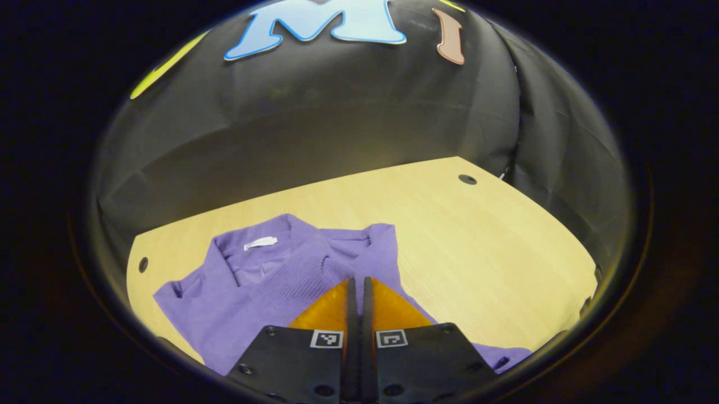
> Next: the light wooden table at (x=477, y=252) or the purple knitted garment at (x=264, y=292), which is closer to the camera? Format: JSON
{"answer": "purple knitted garment"}
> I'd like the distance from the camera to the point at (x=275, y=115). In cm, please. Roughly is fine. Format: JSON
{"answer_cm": 27}
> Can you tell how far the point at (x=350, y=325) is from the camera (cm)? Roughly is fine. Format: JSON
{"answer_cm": 7}
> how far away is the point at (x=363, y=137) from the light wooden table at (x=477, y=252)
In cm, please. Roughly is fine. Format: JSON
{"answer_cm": 33}
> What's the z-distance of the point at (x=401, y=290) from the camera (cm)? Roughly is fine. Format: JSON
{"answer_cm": 17}
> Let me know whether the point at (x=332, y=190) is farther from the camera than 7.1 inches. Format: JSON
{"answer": true}
